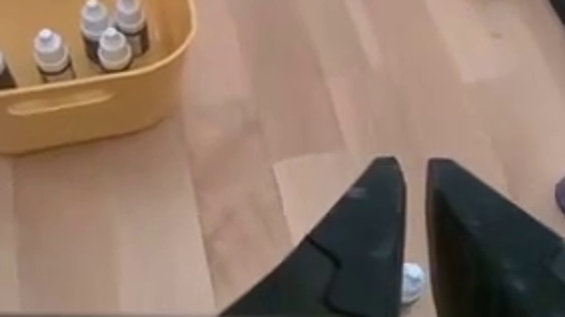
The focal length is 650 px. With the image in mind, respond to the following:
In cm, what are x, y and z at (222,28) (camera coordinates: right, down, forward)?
(-3.9, -8.7, 43.1)

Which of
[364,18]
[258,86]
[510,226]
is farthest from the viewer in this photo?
[364,18]

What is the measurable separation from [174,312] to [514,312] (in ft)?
0.966

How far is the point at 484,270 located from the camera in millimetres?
74

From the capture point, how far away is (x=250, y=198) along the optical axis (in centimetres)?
37.7

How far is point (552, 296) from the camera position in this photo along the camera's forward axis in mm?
63

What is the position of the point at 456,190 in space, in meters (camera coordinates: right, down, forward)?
(0.025, 0.004, 0.091)

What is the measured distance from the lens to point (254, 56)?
423mm

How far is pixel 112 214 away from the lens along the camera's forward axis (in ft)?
1.198

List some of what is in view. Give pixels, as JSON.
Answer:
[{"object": "orange-yellow tray", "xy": [36, 36]}]

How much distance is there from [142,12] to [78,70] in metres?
0.055

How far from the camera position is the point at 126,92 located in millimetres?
340

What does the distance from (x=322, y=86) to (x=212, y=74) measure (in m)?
0.070

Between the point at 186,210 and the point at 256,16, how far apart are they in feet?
0.480

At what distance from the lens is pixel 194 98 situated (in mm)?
404

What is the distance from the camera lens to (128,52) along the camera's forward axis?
379 millimetres

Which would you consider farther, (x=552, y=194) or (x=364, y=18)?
(x=364, y=18)

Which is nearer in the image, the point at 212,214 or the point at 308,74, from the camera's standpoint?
the point at 212,214
